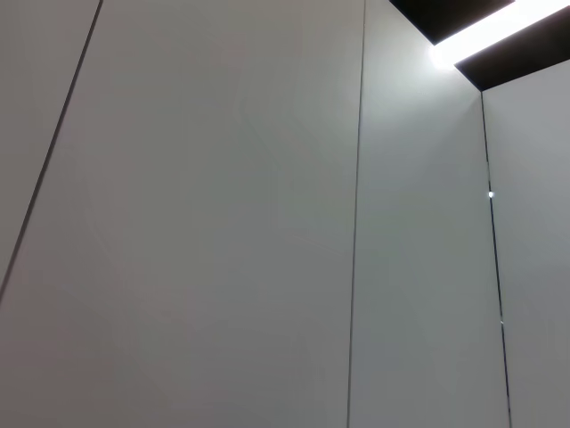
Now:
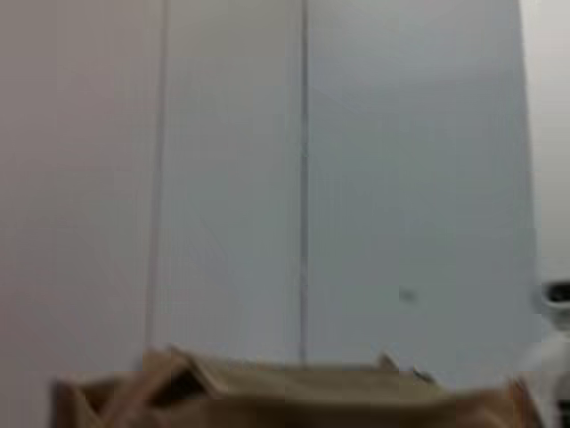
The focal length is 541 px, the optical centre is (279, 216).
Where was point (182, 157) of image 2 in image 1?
[369, 323]
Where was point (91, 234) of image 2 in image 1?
[278, 405]
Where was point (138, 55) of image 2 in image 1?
[330, 220]
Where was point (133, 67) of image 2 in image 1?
[325, 231]
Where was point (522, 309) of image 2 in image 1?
out of view
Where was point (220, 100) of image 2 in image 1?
[407, 263]
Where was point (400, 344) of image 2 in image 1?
out of view
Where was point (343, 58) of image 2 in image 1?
[536, 221]
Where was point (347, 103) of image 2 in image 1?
[546, 269]
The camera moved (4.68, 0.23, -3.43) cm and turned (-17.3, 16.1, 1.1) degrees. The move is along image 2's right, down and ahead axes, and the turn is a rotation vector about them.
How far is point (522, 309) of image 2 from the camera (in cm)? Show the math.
Match in image 1: out of view, so can't triangulate
Depth ≈ 86.5 cm
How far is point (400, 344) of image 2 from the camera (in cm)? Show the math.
Match in image 1: out of view, so can't triangulate
Depth ≈ 95.3 cm
